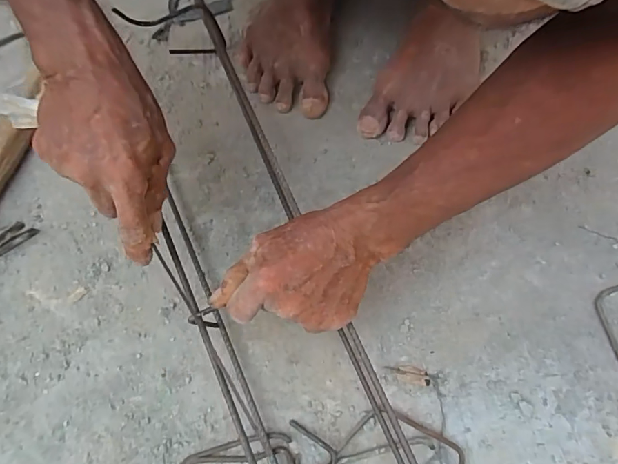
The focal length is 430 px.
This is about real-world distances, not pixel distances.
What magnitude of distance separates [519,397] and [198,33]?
517mm

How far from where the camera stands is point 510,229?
40.1 cm

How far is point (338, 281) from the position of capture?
30.8cm

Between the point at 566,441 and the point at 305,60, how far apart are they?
430 mm

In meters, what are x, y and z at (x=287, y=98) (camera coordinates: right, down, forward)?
(-0.020, -0.143, 0.466)

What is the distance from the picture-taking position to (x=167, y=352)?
40.0 cm

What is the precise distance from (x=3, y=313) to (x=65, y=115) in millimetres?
240

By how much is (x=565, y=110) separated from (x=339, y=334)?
24.8cm

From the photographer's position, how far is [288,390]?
37.6 centimetres

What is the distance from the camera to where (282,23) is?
46.1cm

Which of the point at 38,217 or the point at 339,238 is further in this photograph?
the point at 38,217

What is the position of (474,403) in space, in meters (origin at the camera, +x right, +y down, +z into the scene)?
(0.143, 0.146, 0.355)

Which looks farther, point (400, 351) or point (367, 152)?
point (367, 152)

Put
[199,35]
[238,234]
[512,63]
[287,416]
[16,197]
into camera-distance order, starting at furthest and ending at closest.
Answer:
1. [199,35]
2. [16,197]
3. [238,234]
4. [287,416]
5. [512,63]

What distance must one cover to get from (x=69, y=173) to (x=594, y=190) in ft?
1.475

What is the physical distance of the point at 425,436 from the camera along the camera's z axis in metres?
0.348

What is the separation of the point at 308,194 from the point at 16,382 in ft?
1.023

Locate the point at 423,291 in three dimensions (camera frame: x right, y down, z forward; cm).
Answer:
(10.9, 5.6, 39.3)

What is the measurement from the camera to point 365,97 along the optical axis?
47.2 centimetres

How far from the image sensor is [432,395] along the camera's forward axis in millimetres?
359

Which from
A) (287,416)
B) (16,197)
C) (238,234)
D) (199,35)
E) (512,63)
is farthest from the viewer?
(199,35)

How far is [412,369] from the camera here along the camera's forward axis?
36.9 centimetres

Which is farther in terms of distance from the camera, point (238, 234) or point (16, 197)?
point (16, 197)
